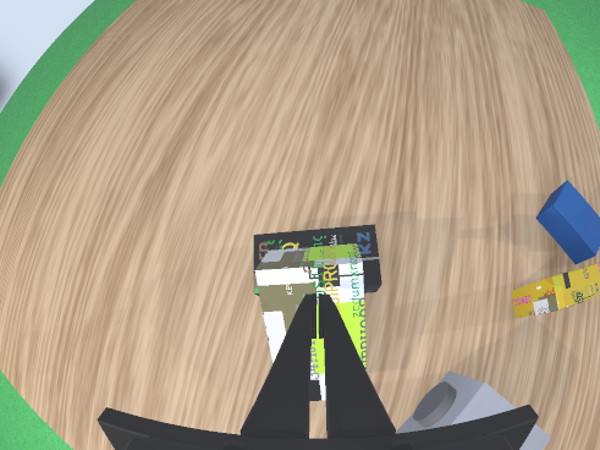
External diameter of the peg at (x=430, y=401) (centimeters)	3.4
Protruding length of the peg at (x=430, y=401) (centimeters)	0.8
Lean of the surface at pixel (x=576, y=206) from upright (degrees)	90
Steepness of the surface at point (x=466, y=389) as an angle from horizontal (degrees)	90
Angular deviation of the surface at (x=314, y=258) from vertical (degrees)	33
